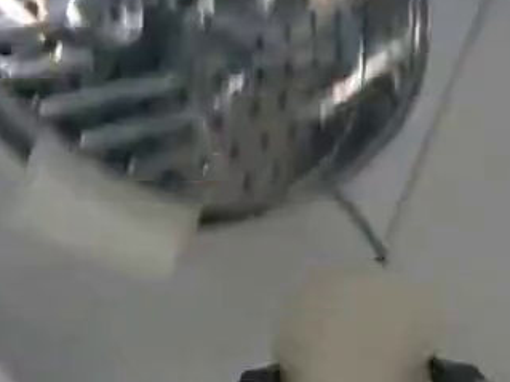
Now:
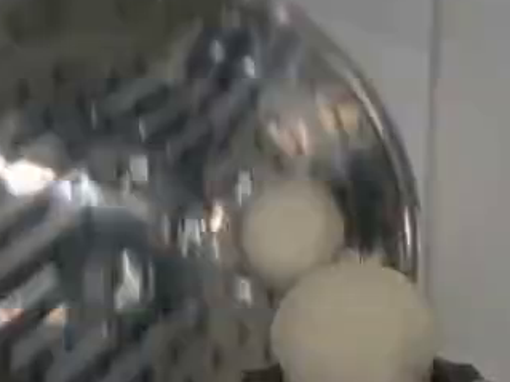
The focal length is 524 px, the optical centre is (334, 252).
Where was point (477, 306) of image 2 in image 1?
[444, 219]
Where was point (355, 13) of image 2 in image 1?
out of view
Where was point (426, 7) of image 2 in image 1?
out of view
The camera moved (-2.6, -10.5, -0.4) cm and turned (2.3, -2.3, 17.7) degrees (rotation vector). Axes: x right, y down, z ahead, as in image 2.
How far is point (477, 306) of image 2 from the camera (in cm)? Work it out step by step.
Same point in image 1: (444, 219)
Lens distortion: small
Without the rotation = (444, 219) rotated by (-2.3, 2.3, -17.7) degrees = (453, 204)
Shift in y = 204 − 306 = -102 px
Pixels from centre = 204 − 252 = -48 px
Depth = (focal length × move down − pixels from centre × move ahead) / shift = (524 × (-10.5) − (-48) × (-0.4)) / (-102) = (-5502 − 19.2) / (-102) = -5521.2 / (-102) = 54.1 cm
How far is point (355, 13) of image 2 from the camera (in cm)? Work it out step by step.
Same point in image 1: out of view, so can't triangulate
Depth ≈ 66.3 cm
